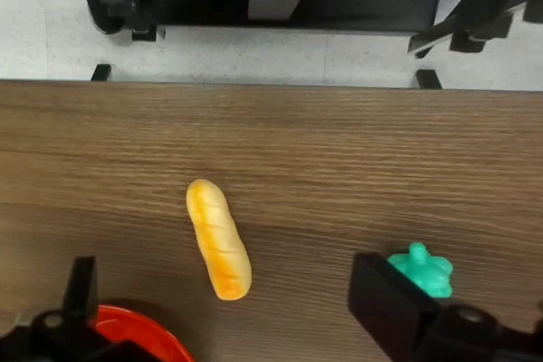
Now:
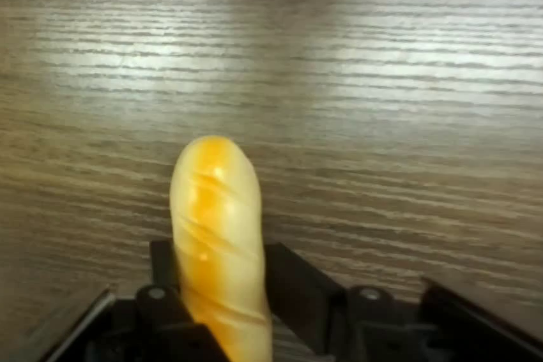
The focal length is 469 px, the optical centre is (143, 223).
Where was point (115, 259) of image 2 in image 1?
[171, 246]
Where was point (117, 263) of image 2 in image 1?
[172, 248]
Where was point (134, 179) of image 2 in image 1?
[178, 208]
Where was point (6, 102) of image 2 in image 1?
[110, 172]
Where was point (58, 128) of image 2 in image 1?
[138, 184]
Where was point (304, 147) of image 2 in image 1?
[260, 191]
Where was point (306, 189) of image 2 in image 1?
[262, 211]
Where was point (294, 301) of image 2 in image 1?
on the gripper
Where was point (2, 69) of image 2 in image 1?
[107, 155]
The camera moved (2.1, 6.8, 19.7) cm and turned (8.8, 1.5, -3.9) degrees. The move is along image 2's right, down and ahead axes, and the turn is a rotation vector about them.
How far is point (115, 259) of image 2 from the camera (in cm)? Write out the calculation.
Same point in image 1: (171, 246)
Lens distortion: small
Without the rotation = (171, 246) rotated by (-8.8, -1.5, 3.9) degrees = (155, 321)
Shift in y = 321 - 259 = 62 px
Pixels from centre = 321 - 223 = 98 px
Depth = (focal length * move down - pixels from centre * move ahead) / shift = (469 * 6.8 - 98 * 19.7) / 62 = (3189.2 - 1930.6) / 62 = 1258.6 / 62 = 20.3 cm
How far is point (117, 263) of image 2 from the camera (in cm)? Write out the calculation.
Same point in image 1: (172, 248)
Lens distortion: small
Without the rotation = (172, 248) rotated by (-8.8, -1.5, 3.9) degrees = (156, 323)
Shift in y = 323 - 263 = 60 px
Pixels from centre = 323 - 223 = 100 px
Depth = (focal length * move down - pixels from centre * move ahead) / shift = (469 * 6.8 - 100 * 19.7) / 60 = (3189.2 - 1970) / 60 = 1219.2 / 60 = 20.3 cm
